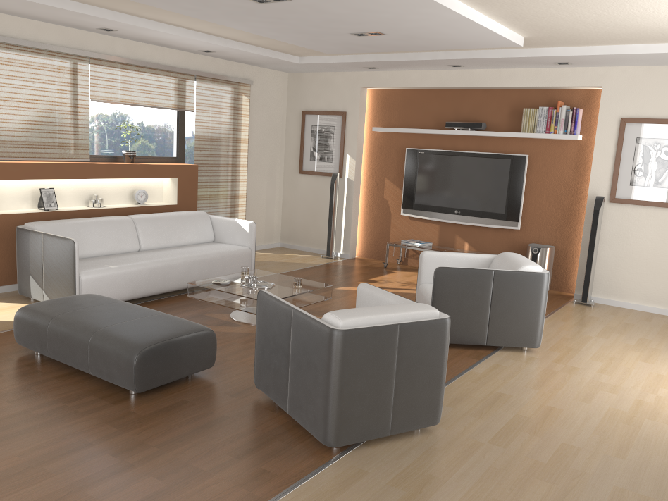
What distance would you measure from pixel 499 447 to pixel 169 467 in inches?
67.1

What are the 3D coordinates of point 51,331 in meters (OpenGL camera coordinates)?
(-1.81, -0.52, -3.96)

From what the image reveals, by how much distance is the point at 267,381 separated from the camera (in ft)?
12.0

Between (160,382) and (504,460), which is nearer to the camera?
(504,460)

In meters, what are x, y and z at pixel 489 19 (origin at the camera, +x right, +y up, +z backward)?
(1.23, 1.83, -4.99)

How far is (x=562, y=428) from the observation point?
11.8 ft

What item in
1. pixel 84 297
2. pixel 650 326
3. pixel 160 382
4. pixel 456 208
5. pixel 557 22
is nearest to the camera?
pixel 160 382

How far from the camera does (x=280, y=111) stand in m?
8.91

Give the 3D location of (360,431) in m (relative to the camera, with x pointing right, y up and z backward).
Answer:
(0.13, -0.92, -3.15)

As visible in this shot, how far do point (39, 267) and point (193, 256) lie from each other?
141cm

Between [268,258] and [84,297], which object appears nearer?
[84,297]

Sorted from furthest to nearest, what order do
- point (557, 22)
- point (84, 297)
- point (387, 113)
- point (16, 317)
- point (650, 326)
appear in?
point (387, 113) → point (650, 326) → point (557, 22) → point (84, 297) → point (16, 317)

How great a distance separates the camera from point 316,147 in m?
8.78

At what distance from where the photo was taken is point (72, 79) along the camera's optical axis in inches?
243

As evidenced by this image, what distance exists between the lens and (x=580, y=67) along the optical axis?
677 centimetres

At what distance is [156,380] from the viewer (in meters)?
3.67

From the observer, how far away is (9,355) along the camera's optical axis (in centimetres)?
419

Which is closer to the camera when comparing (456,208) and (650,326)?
(650,326)

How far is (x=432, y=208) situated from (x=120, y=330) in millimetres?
5108

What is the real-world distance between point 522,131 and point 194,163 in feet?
12.8

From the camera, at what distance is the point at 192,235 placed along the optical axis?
6844 millimetres

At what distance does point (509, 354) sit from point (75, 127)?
467 centimetres

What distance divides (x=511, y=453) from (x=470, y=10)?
3166 mm
